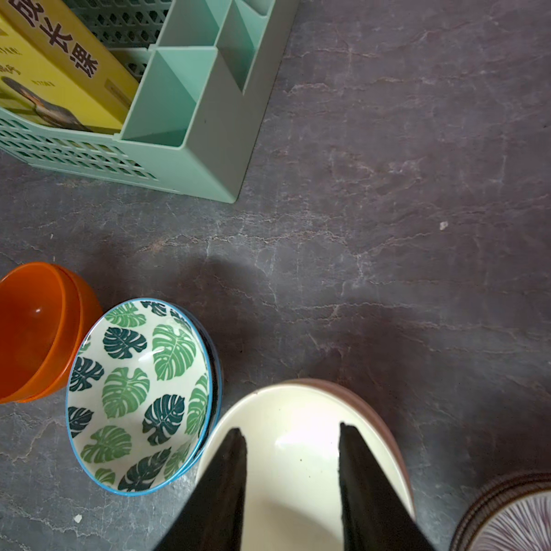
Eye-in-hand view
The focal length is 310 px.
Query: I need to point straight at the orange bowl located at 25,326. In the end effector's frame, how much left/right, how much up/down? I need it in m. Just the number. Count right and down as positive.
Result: [-0.254, 0.090]
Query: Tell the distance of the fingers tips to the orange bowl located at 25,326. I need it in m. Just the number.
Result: 0.323
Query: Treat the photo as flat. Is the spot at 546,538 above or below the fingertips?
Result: below
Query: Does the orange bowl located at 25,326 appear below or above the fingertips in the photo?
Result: above
